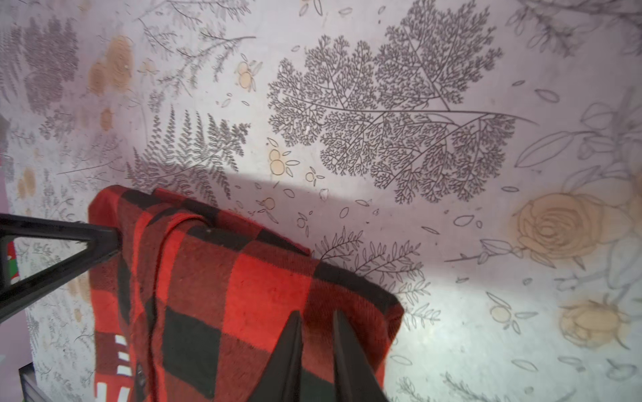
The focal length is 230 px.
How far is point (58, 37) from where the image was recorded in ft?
0.827

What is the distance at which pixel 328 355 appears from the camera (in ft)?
0.306

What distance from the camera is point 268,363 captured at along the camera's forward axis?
67 millimetres

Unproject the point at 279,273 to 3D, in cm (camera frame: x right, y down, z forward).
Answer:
(-1.8, 3.4, 10.4)

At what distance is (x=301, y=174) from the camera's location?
144mm

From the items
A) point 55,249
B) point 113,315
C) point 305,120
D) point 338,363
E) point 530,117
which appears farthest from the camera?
point 55,249

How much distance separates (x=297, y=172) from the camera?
14.5 cm

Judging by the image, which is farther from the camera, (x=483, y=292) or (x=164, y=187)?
(x=164, y=187)

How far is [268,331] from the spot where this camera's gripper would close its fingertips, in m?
0.026

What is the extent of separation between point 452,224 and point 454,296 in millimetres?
35

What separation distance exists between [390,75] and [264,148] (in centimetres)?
8.7

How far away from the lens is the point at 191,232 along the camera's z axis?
0.427 ft

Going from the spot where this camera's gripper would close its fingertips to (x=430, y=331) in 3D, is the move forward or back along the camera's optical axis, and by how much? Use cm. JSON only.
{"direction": "forward", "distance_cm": 2.6}

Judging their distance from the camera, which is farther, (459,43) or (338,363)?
(459,43)

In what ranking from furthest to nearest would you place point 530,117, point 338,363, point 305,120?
point 305,120
point 530,117
point 338,363

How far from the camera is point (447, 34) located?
0.104 m

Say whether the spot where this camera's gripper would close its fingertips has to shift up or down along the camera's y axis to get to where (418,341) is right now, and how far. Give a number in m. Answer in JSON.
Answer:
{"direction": "down", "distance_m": 0.024}

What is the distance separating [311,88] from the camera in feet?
0.444

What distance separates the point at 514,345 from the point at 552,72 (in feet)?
0.371

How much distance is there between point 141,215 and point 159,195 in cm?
5.2

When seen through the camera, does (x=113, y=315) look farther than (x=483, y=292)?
Yes

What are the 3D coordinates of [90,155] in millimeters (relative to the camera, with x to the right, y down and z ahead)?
(-253, -42, 250)

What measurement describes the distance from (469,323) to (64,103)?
0.431 m

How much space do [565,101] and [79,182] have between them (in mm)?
422

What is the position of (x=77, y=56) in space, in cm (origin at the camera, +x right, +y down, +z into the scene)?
(-25.7, -13.9, 24.0)

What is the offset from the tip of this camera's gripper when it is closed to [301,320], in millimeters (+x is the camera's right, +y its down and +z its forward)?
(-6, 0, 3)

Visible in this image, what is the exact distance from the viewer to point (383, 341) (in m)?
0.088
